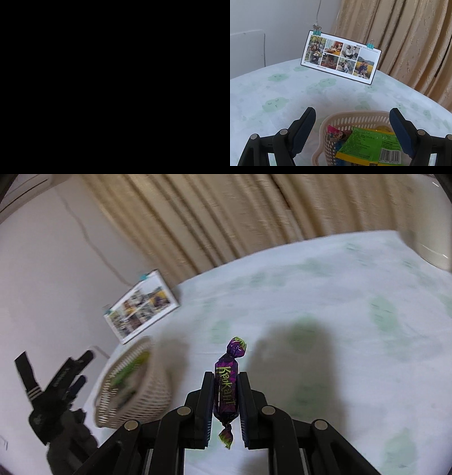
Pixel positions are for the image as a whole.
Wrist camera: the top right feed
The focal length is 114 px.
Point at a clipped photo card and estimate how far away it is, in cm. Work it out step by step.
Pixel: (341, 57)
Endpoints: (335, 74), (345, 39)
Size in pixels = √((345 - 335)² + (74 - 39)²) = 36 px
Physical size ≈ 14.0 cm
Distance = focal length · physical size / size in pixels = 114 · 14.0 / 36 = 44.3 cm
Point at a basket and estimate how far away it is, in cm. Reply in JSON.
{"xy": [351, 119], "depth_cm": 19.3}
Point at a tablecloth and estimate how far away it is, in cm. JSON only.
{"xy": [259, 101], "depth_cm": 20.7}
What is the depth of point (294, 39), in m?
0.817
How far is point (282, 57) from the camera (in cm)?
79.8
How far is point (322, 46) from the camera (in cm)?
41.1
